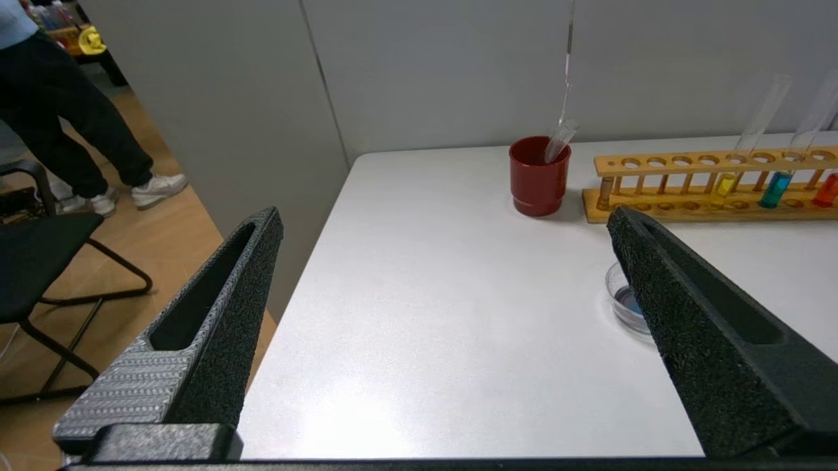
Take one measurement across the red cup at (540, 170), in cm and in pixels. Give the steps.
Physical span ≈ 11.2 cm
Edge pixels: (540, 136), (540, 216)
Span in pixels = 216 - 136 = 80 px
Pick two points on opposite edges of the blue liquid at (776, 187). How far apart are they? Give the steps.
Physical span ≈ 4.6 cm
Edge pixels: (766, 207), (784, 173)
Span in pixels = √((784 - 766)² + (207 - 173)²) = 38 px
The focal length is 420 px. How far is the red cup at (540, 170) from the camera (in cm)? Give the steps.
Distance from the camera = focal length · physical span / span in pixels = 420 · 11.2 / 80 = 58.8 cm
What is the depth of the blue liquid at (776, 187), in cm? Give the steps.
Distance from the camera = focal length · physical span / span in pixels = 420 · 4.6 / 38 = 50.8 cm
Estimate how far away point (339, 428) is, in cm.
41.3
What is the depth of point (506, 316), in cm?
48.1
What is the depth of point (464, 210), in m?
0.63
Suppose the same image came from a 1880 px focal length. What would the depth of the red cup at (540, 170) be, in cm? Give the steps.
Distance from the camera = focal length · physical span / span in pixels = 1880 · 11.2 / 80 = 263.2 cm
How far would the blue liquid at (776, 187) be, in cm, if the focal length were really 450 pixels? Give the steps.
Distance from the camera = focal length · physical span / span in pixels = 450 · 4.6 / 38 = 54.5 cm
